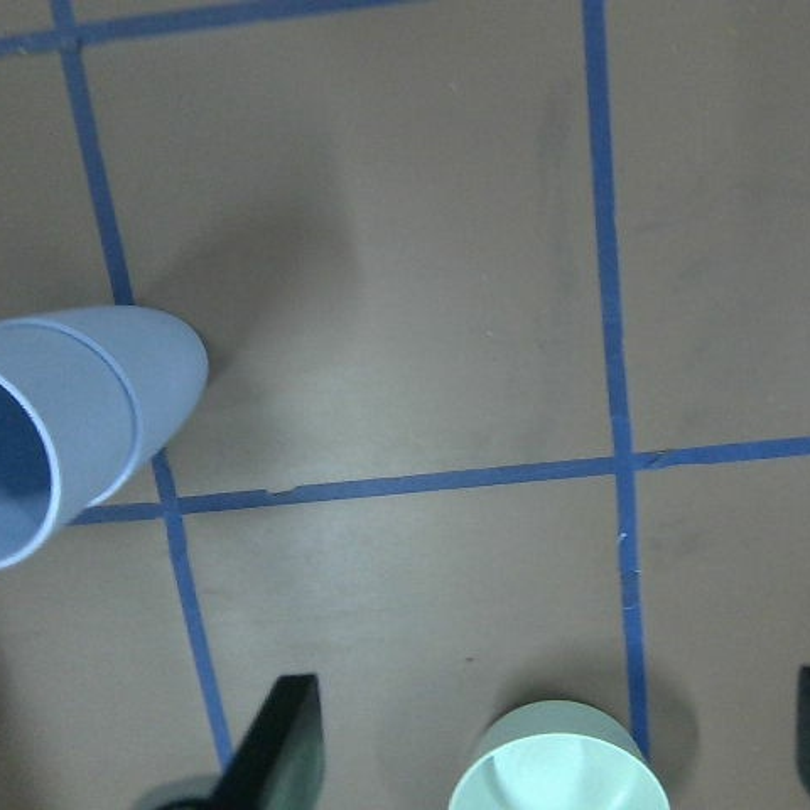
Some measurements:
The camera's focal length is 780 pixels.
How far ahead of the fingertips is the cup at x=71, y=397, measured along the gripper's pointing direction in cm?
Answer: ~12.3 cm.
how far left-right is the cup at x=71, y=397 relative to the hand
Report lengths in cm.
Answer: Left by 16.4 cm.
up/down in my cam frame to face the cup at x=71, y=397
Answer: Up.
